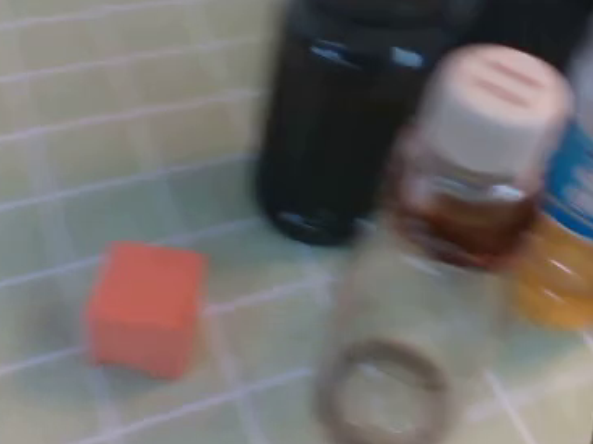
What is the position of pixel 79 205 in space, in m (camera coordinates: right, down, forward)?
(-0.092, -0.007, 0.418)

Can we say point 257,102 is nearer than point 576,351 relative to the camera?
No

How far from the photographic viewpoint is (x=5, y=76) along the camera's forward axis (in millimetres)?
464

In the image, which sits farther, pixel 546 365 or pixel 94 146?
pixel 94 146

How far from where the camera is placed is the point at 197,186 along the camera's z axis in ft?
1.41

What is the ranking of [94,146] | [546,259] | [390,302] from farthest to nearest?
[94,146]
[546,259]
[390,302]

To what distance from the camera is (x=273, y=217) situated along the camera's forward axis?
0.41 metres

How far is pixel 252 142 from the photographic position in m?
0.45

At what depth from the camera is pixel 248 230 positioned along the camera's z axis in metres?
0.42

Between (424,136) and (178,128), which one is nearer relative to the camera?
(424,136)

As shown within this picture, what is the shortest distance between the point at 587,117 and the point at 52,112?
245mm

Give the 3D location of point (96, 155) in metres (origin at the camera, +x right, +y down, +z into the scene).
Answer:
(-0.089, -0.030, 0.436)

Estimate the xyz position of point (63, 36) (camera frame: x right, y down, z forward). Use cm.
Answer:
(-11.5, -9.2, 48.5)

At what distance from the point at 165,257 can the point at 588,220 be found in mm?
153

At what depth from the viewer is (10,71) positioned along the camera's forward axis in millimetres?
466

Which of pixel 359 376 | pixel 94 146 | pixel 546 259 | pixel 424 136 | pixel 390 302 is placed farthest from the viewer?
pixel 94 146

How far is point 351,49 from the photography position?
12.97 inches

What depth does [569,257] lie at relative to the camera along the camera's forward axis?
36.4cm

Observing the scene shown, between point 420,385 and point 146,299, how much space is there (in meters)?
0.10

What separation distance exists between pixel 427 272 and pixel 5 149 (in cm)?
23.6

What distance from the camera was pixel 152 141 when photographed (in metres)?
0.45

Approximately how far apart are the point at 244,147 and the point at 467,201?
0.21 metres

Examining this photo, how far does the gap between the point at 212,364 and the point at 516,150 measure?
17.7 cm
